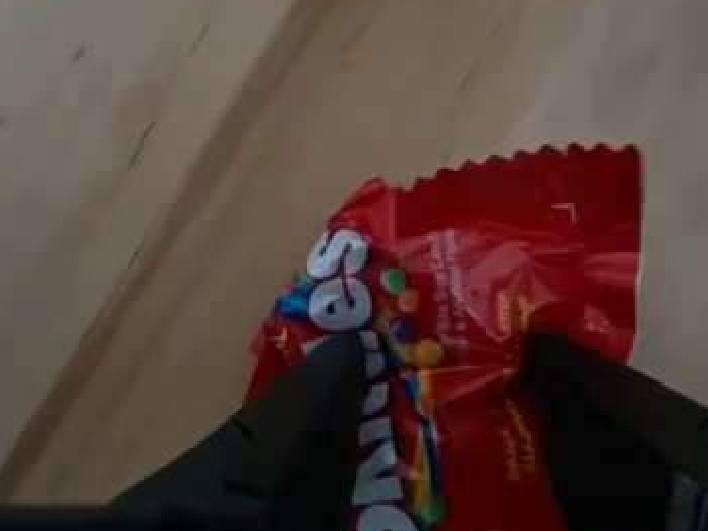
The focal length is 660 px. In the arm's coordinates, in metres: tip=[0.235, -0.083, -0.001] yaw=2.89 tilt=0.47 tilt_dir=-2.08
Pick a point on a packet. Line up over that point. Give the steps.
Packet: at (464, 357)
Spot straight below the gripper: (437, 364)
Offset right in the picture ~ 0.002 m
Offset up in the picture ~ 0.001 m
Picture right, in the arm's axes = (cos(yaw), sin(yaw)) = (cos(2.89), sin(2.89)) = (-0.969, 0.249)
Picture up, in the arm's axes = (-sin(yaw), cos(yaw)) = (-0.249, -0.969)
Move = offset right * picture right + offset up * picture up = 0.002 * (-0.969, 0.249) + 0.001 * (-0.249, -0.969) = (-0.002, 0.000) m
New position = tip + move = (0.235, -0.083) + (-0.002, 0.000) = (0.233, -0.083) m
Distance to move = sqrt((-0.002)**2 + 0.000**2) = 0.002 m
Already lined up (within 0.02 m)? 0.002 < 0.02, so yes
